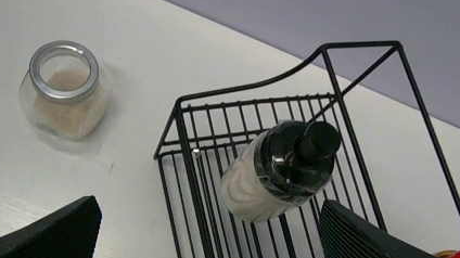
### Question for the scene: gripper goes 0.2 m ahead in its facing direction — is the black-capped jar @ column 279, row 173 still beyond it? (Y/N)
N

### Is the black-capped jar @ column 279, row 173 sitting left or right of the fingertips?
right

